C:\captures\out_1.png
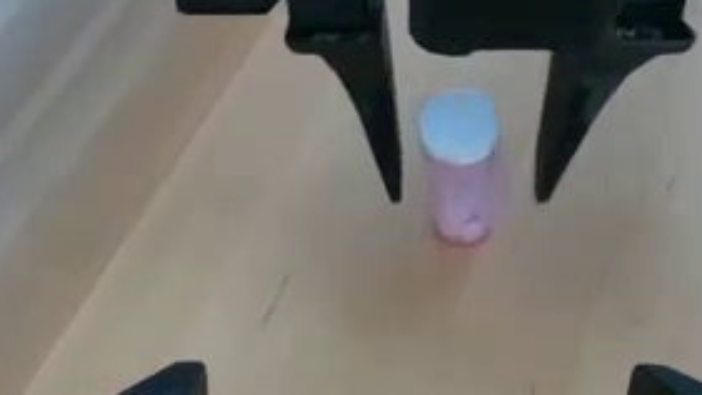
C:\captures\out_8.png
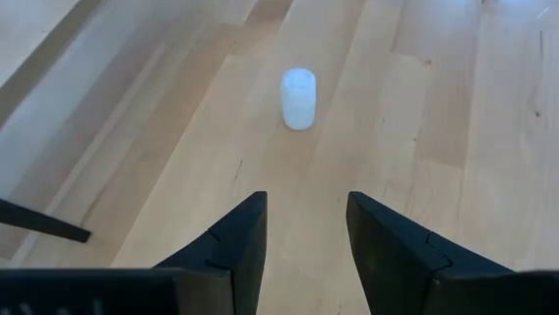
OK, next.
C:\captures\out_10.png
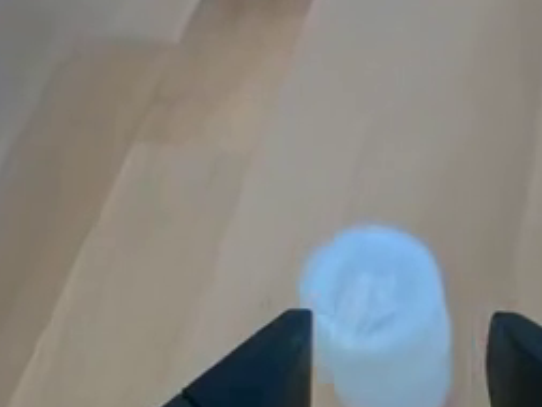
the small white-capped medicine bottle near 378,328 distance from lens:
0.143 m
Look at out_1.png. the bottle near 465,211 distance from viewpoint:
0.298 m
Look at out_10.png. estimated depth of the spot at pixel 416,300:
0.145 m
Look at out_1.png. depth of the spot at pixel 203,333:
0.307 m
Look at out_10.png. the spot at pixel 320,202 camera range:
0.228 m
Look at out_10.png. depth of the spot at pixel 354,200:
0.225 m
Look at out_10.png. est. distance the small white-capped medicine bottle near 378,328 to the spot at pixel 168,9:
0.195 m
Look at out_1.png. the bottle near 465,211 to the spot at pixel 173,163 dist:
0.137 m
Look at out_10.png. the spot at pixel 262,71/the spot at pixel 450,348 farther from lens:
the spot at pixel 262,71
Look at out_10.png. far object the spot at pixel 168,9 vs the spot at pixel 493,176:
the spot at pixel 168,9
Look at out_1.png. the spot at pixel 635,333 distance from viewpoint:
0.283 m
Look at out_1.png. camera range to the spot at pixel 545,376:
0.279 m
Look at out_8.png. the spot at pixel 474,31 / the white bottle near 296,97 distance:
0.262 m
